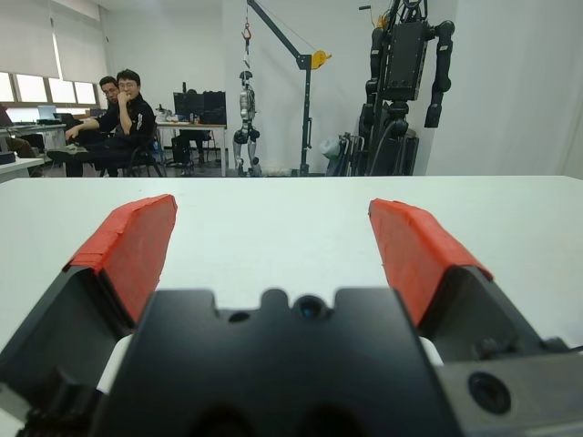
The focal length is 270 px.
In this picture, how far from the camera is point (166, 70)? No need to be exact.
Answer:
418 cm
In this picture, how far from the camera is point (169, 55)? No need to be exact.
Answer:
408 cm
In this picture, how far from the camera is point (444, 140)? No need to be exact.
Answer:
282 cm
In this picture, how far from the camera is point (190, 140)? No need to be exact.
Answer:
406 cm
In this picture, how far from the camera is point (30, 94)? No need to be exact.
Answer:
365 cm
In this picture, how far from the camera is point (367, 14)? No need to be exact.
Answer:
305 cm
